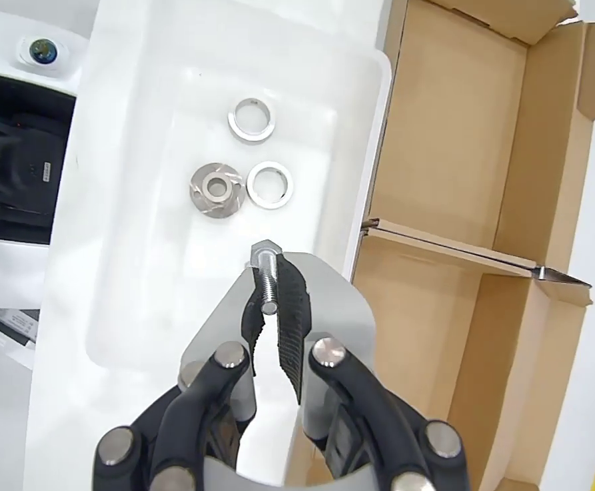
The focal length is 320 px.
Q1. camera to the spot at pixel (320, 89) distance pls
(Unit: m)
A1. 0.353 m

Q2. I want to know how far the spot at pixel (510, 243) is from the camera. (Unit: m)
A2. 0.399 m

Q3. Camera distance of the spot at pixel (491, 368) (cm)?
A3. 36.8 cm

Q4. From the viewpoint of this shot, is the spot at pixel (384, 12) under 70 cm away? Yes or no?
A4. yes

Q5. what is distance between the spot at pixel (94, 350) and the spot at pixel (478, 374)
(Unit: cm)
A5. 44.0 cm

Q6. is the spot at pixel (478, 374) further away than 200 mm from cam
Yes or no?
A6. yes

